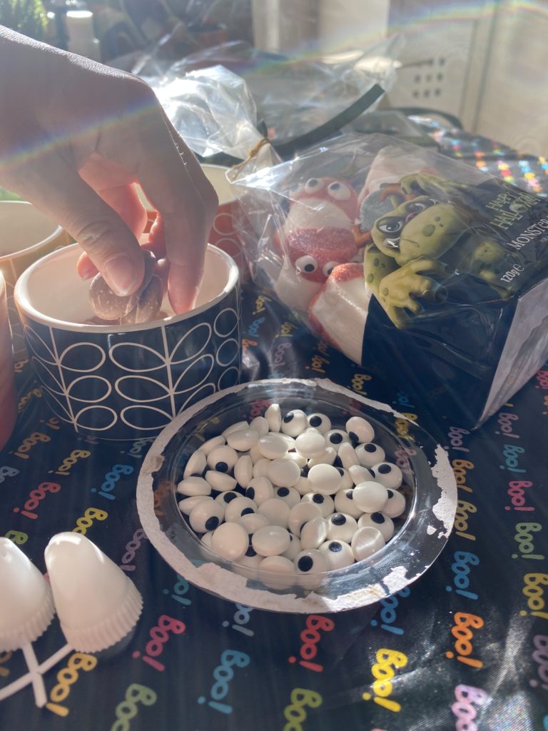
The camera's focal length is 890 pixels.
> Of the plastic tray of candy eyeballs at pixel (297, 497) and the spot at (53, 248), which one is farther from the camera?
The spot at (53, 248) sits farther back.
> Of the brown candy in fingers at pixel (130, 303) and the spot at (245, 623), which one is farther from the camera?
The brown candy in fingers at pixel (130, 303) sits farther back.
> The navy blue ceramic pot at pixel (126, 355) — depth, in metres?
The depth is 0.343 m.
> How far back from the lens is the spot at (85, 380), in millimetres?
Approximately 350 mm.
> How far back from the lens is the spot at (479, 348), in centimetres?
Its depth is about 36.0 cm.
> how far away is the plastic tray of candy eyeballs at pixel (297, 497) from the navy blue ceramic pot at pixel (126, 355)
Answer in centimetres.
Roughly 8.6 cm.
